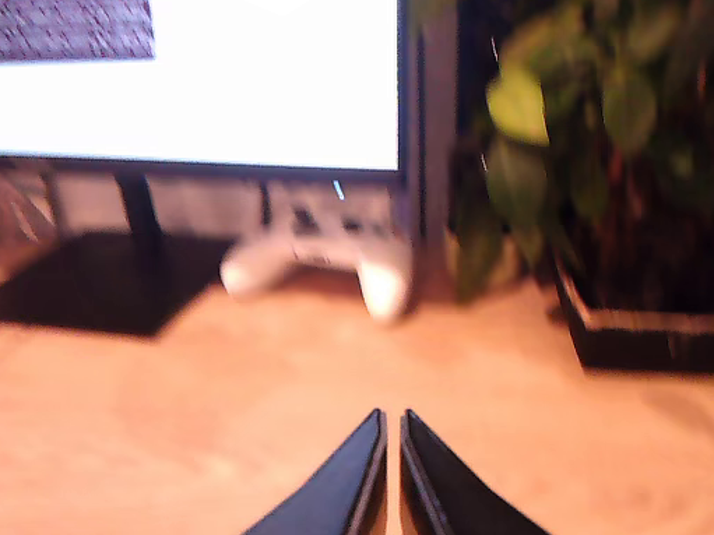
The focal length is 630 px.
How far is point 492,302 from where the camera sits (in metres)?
0.483

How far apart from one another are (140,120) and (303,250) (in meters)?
0.149

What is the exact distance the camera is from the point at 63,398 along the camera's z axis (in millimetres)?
404

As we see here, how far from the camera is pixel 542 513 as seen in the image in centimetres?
29.4

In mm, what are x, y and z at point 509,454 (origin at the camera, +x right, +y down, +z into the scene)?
(81, 99, 331)

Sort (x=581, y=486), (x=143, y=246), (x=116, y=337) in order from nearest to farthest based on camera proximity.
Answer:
(x=581, y=486) → (x=116, y=337) → (x=143, y=246)

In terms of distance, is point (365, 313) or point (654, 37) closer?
point (654, 37)

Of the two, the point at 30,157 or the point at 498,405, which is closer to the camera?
the point at 498,405

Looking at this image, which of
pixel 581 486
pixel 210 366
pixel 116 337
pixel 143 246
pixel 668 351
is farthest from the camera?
pixel 143 246

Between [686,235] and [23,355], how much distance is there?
0.471m

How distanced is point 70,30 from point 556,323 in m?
0.385

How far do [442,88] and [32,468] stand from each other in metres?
0.401

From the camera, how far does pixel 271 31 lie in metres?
0.392

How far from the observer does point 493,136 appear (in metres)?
0.406

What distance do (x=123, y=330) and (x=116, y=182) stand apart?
0.534 feet

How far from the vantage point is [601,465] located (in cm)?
31.9

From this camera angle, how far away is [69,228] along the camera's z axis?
0.664 m

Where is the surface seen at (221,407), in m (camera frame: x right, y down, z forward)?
(-0.082, 0.085, 0.385)

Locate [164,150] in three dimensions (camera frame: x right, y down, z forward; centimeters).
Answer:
(-13.3, -8.1, 44.9)

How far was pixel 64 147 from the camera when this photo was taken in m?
0.472

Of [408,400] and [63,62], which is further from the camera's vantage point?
[63,62]

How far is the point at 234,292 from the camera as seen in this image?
0.510 metres

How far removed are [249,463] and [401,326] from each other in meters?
0.162
